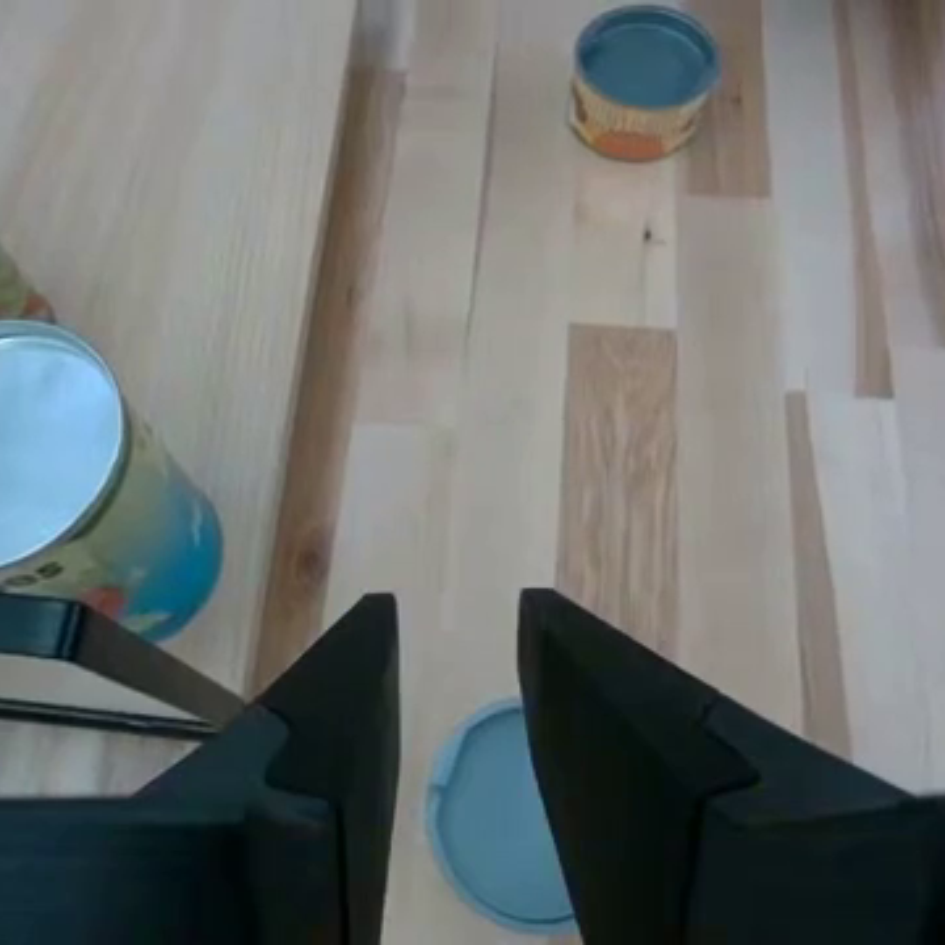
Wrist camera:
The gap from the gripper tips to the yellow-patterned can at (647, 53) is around 37.7 cm.
